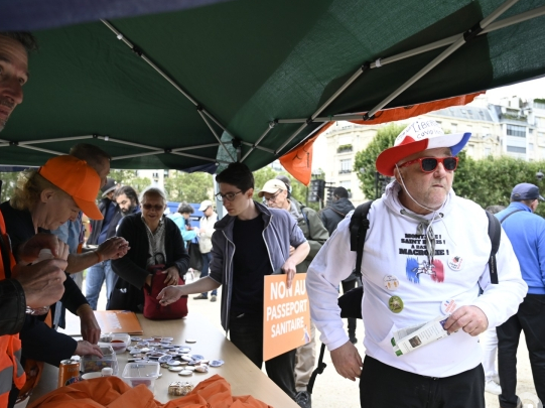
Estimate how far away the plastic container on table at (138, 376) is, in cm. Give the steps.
Endpoints: (121, 376), (158, 376)
Actual size: about 15.3 cm
Size in pixels = 158 - 121 = 37 px
Focal length: about 460 px
Depth = focal length * actual size / size in pixels = 460 * 15.3 / 37 = 190.2 cm
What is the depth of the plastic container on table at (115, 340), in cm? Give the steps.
Endpoints: (99, 340), (130, 340)
Actual size: about 17.7 cm
Size in pixels = 130 - 99 = 31 px
Depth = focal length * actual size / size in pixels = 460 * 17.7 / 31 = 262.6 cm
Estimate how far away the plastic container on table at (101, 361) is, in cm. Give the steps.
Endpoints: (80, 360), (117, 360)
Actual size: about 15.5 cm
Size in pixels = 117 - 80 = 37 px
Depth = focal length * actual size / size in pixels = 460 * 15.5 / 37 = 192.7 cm
